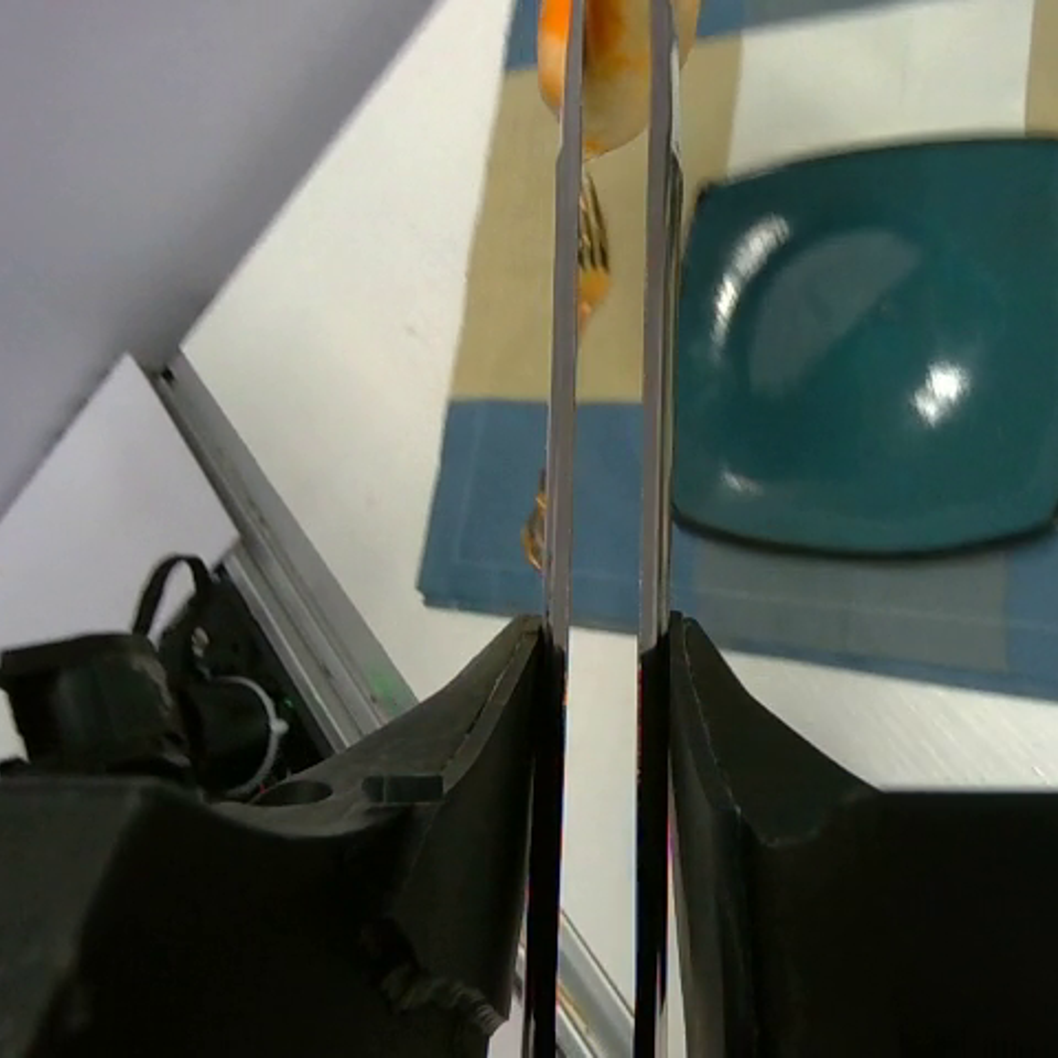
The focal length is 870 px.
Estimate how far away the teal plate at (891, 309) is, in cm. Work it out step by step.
Physical size ≈ 18.2 cm
Edge pixels: (887, 146), (887, 554)
Size in the image = 554 − 146 = 408 px
Depth = focal length × physical size ÷ size in the image = 870 × 18.2 ÷ 408 = 38.8 cm
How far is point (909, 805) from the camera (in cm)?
3.4
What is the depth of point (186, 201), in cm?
57.0
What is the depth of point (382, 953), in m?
0.060
